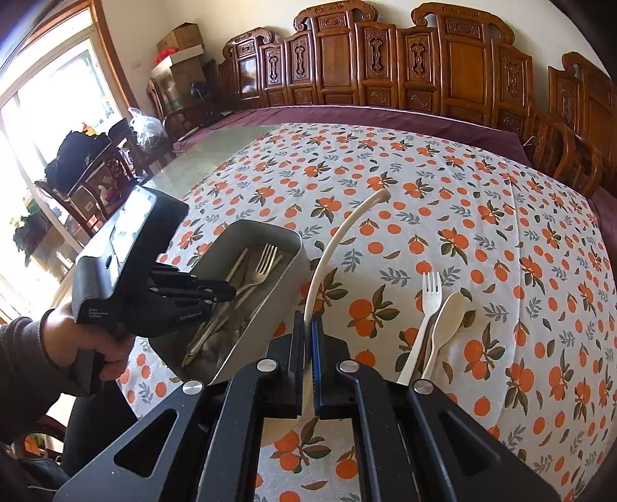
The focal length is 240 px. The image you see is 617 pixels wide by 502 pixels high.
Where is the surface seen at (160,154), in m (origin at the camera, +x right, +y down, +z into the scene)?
(-1.127, -0.813, 1.441)

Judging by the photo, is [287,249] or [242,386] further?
[287,249]

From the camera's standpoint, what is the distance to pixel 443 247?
282 mm

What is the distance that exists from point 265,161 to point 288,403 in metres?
0.557

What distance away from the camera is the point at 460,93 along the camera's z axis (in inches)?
28.41

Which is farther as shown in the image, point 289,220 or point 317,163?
point 317,163

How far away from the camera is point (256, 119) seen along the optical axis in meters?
1.193

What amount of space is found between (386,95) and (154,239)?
1.266 metres

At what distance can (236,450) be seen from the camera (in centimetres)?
4.2

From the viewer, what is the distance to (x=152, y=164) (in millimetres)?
1358

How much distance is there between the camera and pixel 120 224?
15.1 centimetres

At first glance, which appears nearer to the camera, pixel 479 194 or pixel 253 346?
pixel 253 346

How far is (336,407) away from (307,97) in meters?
1.533

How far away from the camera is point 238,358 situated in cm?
20.5

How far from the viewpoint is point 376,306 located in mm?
254

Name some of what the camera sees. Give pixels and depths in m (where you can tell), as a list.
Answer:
- white plastic fork (426,305): 0.235 m
- tablecloth (501,216): 0.290 m
- cream ladle (327,252)

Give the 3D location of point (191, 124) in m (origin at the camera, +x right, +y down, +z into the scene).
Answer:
(-0.868, -1.016, 1.417)

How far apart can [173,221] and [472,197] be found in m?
0.429
